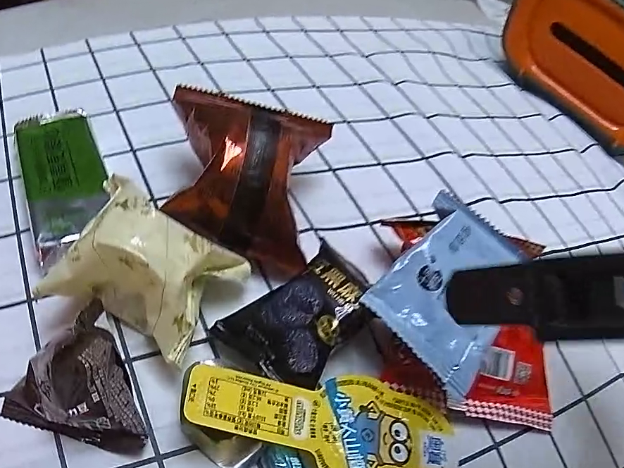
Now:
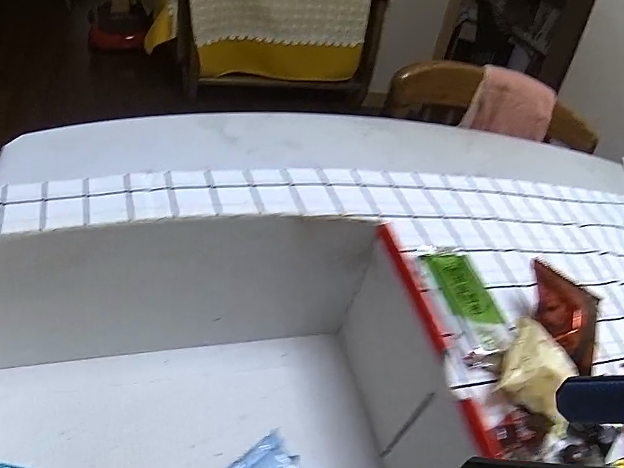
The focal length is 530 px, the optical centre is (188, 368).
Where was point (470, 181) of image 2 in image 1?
[178, 30]
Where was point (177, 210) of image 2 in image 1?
out of view
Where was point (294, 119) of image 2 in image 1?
out of view
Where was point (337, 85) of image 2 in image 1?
out of view
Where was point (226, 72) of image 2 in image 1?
hidden
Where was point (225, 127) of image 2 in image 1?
out of view
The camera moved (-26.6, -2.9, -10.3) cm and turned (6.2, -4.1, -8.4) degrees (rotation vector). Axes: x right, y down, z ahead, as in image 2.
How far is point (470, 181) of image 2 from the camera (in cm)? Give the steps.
Same point in image 1: (178, 30)
Lens distortion: too large to triangulate
Depth by eye ≈ 52.1 cm
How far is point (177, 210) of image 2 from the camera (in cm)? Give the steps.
Same point in image 1: out of view, so can't triangulate
Depth by eye ≈ 44.8 cm
